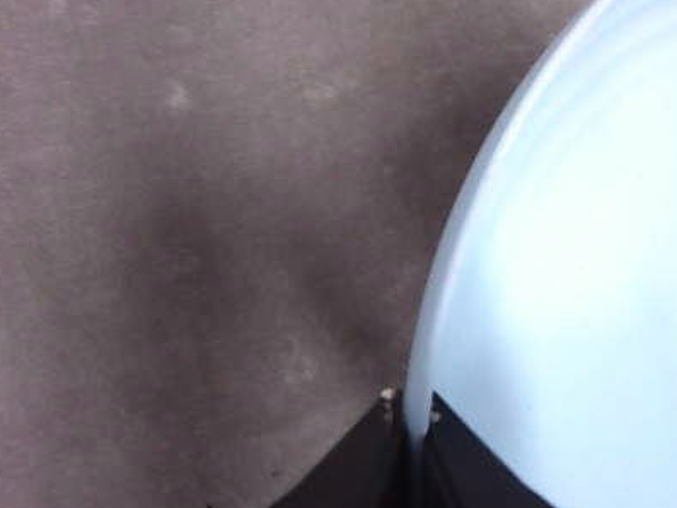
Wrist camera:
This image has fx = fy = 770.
depth of the spot at column 125, row 208
Use inches. Round it.
=> 15
Quick one: the spot at column 214, row 406 or the spot at column 376, row 488, which is farther out from the camera?
=> spot at column 214, row 406
Judge whether the spot at column 445, row 316 lies more than 7.2 in away from the camera.
=> No.
How far away does the spot at column 106, row 86 sit from the point where this was shot (inches)? Round it.
=> 16
What's the distance from my viewpoint to the spot at column 149, row 392 (inches)? Round it.
=> 14
